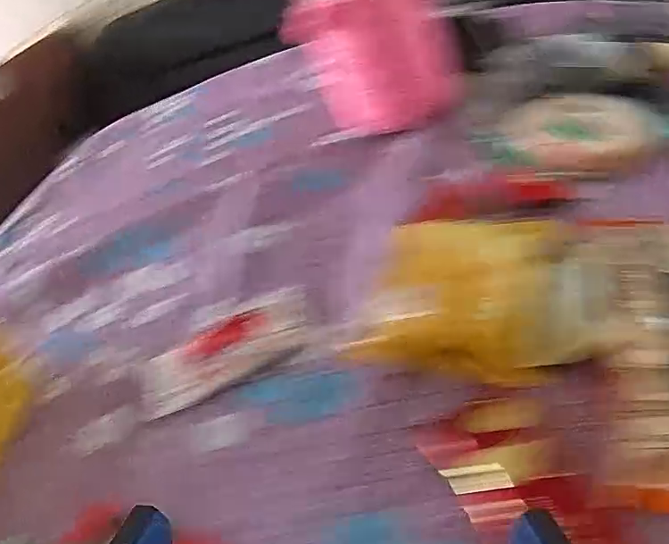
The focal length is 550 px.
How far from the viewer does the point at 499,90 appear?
35.3 centimetres

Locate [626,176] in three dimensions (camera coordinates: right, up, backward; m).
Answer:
(0.146, 0.054, -0.248)

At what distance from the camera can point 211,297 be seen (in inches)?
10.85

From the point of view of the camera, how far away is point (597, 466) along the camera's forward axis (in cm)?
14.4

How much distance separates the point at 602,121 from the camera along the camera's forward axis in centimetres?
27.0

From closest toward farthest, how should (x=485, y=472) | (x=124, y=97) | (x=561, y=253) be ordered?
(x=485, y=472)
(x=561, y=253)
(x=124, y=97)

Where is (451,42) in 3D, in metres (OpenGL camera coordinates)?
(0.087, 0.178, -0.389)

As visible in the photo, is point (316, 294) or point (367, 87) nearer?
point (316, 294)

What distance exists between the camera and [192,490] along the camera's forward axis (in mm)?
189

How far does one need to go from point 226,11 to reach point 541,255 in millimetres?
1428

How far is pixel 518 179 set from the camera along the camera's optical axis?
0.254 meters

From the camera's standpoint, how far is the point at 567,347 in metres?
0.171

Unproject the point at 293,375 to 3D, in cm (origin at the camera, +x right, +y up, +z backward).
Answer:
(-1.6, -4.2, -21.8)

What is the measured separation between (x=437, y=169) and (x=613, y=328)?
159 millimetres

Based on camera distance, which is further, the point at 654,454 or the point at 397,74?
the point at 397,74

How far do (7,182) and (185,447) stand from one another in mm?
1496

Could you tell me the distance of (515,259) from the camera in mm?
191

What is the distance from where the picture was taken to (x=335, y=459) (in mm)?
181

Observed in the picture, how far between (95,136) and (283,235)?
513mm

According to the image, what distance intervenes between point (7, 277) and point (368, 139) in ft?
1.037

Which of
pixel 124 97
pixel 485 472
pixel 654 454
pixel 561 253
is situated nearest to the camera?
pixel 654 454

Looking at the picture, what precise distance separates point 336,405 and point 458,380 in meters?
0.046

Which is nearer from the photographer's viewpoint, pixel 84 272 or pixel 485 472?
pixel 485 472
